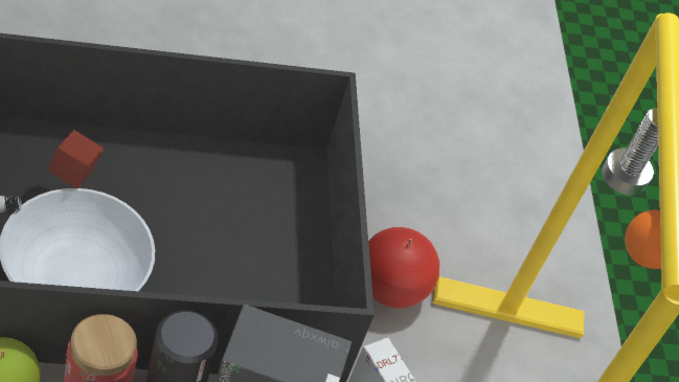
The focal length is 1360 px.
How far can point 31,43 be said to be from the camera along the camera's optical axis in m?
1.35

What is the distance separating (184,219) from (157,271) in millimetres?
73

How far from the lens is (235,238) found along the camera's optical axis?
1.40 metres

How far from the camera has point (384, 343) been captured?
1274 mm

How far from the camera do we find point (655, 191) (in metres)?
2.67

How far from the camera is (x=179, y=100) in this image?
1428 millimetres

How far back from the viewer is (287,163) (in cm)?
147.6

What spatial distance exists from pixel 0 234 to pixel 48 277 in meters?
0.07

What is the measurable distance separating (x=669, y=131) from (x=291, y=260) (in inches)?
19.70

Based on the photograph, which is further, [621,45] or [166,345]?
[621,45]

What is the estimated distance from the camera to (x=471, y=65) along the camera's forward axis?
1637 mm

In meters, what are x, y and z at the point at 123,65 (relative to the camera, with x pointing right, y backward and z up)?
(-0.218, -1.383, 0.127)

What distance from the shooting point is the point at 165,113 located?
144.3cm

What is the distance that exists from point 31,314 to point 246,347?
0.21m

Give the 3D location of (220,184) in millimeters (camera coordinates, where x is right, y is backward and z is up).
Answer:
(-126, -1438, 7)
